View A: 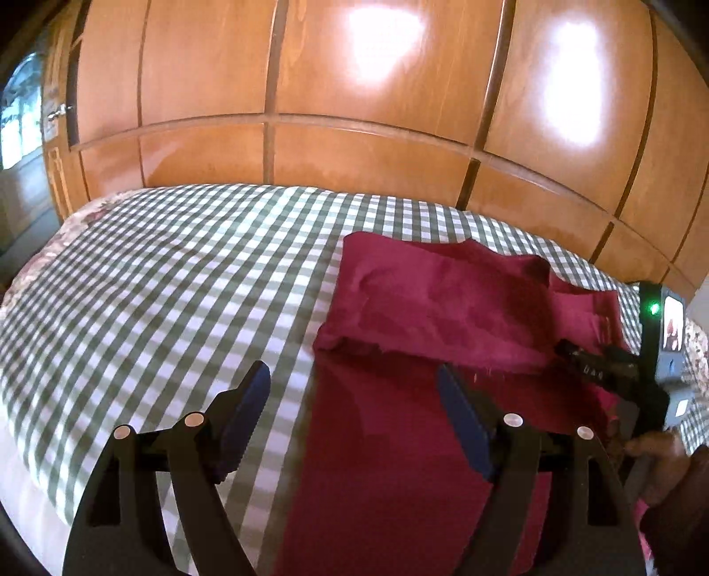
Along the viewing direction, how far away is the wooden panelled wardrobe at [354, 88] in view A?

35.9cm

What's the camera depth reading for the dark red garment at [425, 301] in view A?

24.8cm

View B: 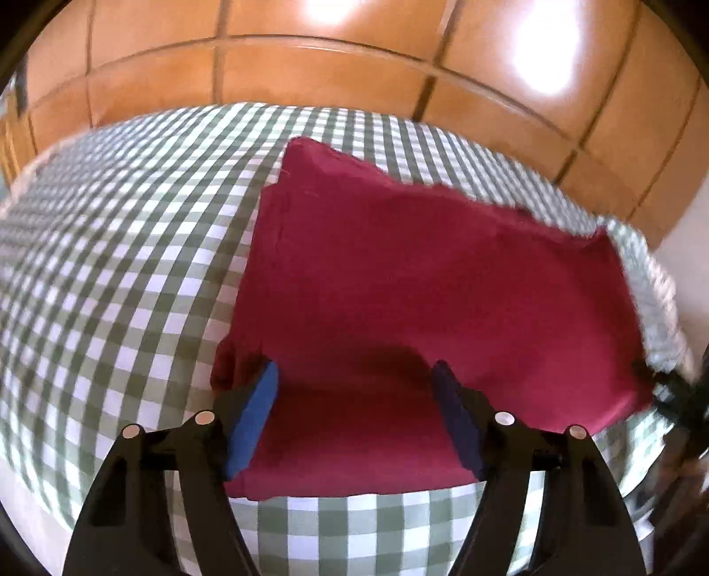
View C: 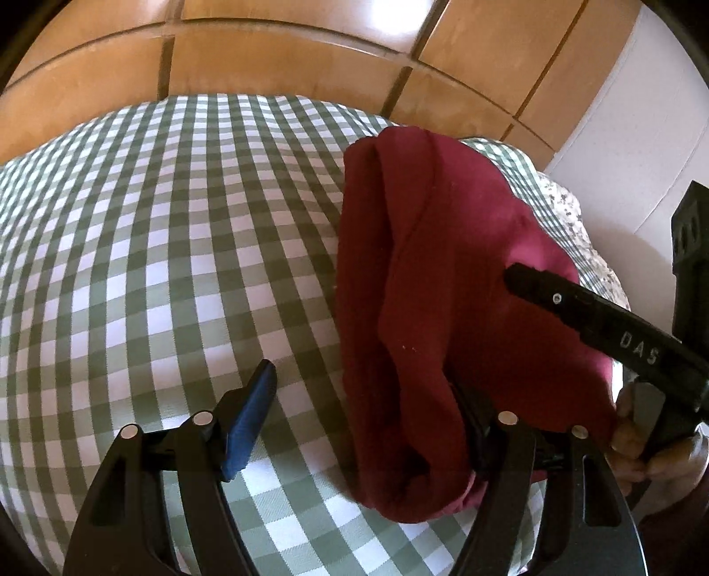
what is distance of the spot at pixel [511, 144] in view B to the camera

44.1cm

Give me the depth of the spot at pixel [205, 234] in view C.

15.7cm

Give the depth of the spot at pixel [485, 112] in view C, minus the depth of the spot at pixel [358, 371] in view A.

29.7cm

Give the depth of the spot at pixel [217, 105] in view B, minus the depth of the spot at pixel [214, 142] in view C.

12.7cm

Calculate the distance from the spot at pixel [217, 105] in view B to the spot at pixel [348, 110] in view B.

23.0cm

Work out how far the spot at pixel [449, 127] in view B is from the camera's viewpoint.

43.0cm

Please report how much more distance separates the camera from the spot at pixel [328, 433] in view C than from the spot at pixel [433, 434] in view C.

3.7cm

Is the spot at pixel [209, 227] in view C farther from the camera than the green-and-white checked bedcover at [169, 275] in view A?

No

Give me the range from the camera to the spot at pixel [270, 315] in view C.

14.5cm

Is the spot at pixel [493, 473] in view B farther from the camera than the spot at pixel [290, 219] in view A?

No

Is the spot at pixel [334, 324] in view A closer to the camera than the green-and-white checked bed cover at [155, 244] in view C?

No

